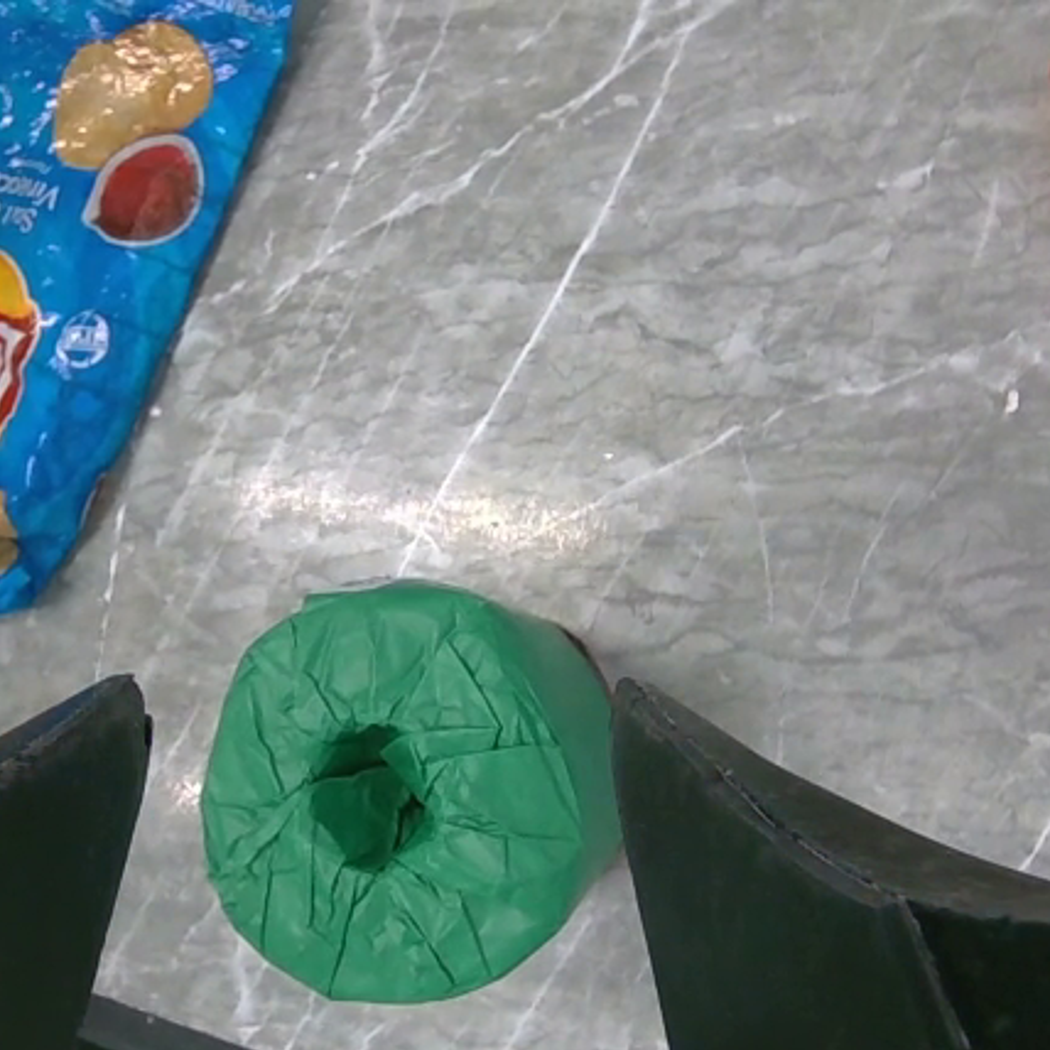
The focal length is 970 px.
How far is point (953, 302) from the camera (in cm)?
31.5
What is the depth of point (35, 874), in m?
0.105
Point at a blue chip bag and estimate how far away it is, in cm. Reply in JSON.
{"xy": [87, 141], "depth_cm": 43.0}
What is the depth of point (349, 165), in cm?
40.2
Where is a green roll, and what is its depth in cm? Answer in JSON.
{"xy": [452, 864], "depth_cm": 24.2}
